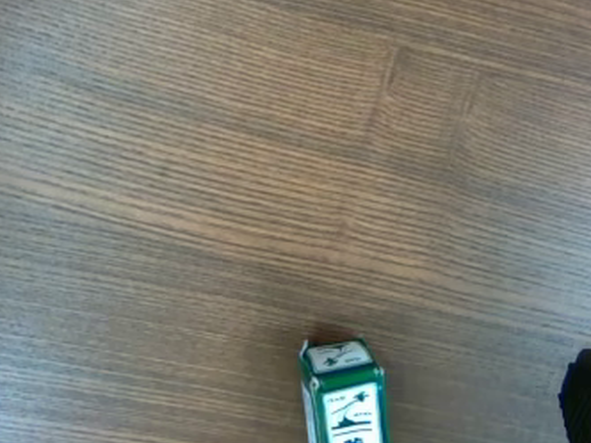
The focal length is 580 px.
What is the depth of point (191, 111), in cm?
23.1
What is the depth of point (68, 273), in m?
0.23
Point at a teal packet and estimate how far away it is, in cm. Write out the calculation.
Pixel: (344, 379)
Edges: (306, 423), (384, 416)
Apparent span = √((384 - 306)² + (423 - 416)²) = 78 px
Physical span ≈ 3.1 cm
Depth = focal length · physical span / apparent span = 580 · 3.1 / 78 = 23.1 cm
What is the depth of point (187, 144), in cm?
23.2
